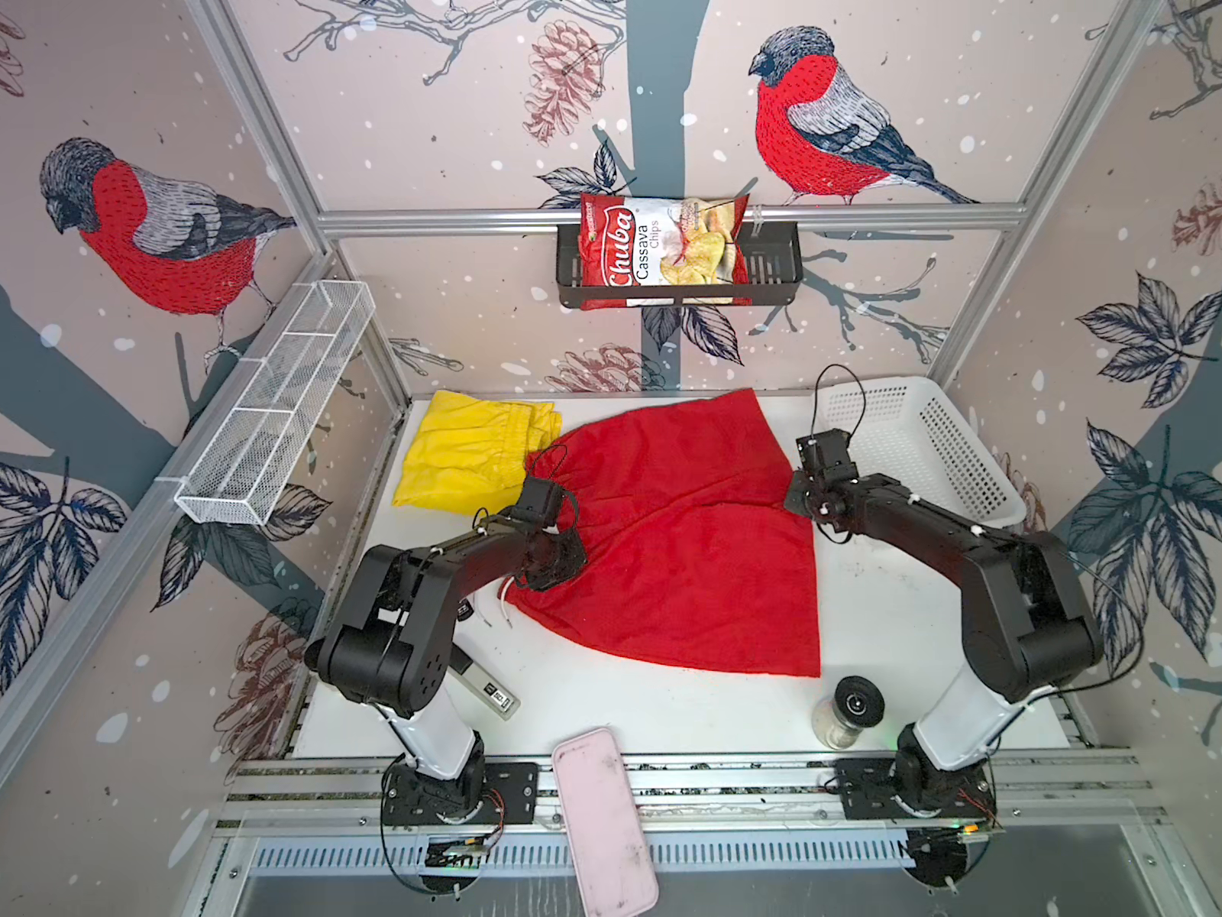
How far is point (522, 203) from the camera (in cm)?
98.4
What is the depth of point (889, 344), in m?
1.215
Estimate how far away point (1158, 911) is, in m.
0.668
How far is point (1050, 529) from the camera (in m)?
0.926
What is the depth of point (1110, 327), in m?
0.794
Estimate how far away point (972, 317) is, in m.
1.122
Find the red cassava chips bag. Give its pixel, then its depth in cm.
(639, 250), 91.4 cm
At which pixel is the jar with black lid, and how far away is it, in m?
(855, 704), 0.713 m
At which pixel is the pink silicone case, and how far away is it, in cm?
(602, 823), 70.3 cm
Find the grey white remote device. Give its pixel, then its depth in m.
(478, 682), 0.805 m
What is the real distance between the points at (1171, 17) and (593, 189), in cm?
81.0
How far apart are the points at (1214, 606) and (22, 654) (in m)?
1.261
